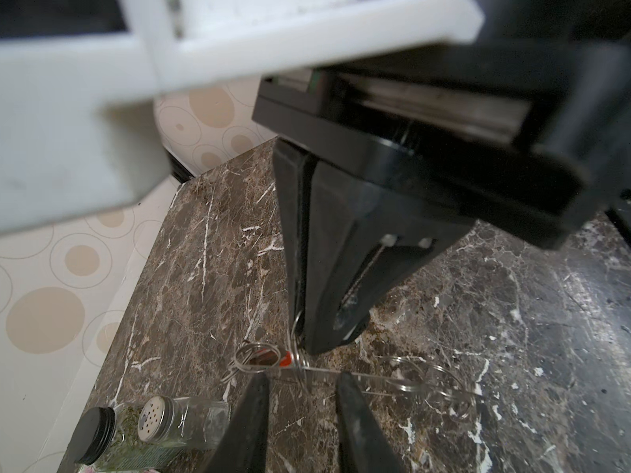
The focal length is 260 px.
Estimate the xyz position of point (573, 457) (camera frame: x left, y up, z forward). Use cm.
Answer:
(-16.4, -13.2, 17.8)

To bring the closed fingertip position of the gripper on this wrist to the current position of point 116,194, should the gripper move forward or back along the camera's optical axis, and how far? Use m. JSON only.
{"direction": "back", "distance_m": 0.058}

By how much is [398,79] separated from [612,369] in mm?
253

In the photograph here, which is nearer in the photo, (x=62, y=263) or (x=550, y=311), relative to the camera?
(x=550, y=311)

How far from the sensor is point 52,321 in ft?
1.44

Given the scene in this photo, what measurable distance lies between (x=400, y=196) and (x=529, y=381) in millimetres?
225

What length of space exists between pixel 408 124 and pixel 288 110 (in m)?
0.04

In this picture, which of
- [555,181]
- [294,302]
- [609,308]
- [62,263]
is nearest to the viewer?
[555,181]

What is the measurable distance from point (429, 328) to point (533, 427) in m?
0.09

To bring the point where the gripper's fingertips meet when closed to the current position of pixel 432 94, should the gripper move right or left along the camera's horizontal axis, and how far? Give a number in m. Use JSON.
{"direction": "right", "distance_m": 0.030}

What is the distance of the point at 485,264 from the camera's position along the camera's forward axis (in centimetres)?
25.9

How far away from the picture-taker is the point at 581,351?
202 millimetres

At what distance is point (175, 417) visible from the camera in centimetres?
23.7

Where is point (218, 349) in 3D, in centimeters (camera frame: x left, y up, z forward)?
(13.2, -14.3, 35.1)

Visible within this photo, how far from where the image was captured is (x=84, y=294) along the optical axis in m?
0.49

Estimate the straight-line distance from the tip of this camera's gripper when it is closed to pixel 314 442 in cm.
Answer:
19.8

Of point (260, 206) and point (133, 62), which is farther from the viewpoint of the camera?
point (260, 206)

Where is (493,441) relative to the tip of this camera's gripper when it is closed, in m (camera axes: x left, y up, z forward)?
(-0.133, -0.086, 0.102)

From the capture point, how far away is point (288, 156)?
82mm

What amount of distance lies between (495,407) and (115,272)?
666 mm

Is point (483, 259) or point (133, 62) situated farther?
point (483, 259)

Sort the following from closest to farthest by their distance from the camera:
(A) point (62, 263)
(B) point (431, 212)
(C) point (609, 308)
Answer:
(B) point (431, 212) < (C) point (609, 308) < (A) point (62, 263)

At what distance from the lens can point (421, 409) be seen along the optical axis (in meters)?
0.22

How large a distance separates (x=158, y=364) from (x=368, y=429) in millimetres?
431

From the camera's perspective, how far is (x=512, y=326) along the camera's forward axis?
22.6cm

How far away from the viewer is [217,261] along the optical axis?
450 mm

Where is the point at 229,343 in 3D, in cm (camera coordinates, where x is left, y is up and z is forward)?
(11.7, -13.4, 34.8)
